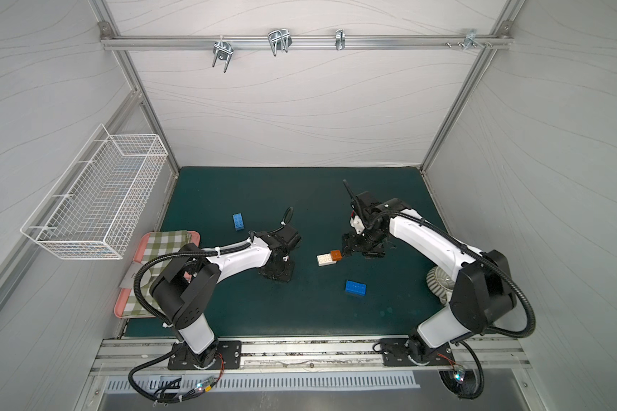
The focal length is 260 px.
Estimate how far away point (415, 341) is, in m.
0.667
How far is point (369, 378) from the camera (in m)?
0.718
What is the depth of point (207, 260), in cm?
49.6
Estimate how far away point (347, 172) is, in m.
1.267
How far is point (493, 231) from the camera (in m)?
0.796
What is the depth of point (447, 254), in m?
0.491
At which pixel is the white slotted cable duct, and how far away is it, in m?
(395, 379), 0.718 m
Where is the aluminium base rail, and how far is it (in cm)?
(313, 353), 76.3 cm
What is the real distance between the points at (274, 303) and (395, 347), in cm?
38.0
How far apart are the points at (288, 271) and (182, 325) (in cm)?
39.0
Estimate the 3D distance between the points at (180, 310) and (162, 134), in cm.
85.6
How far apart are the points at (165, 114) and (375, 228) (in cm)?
90.1
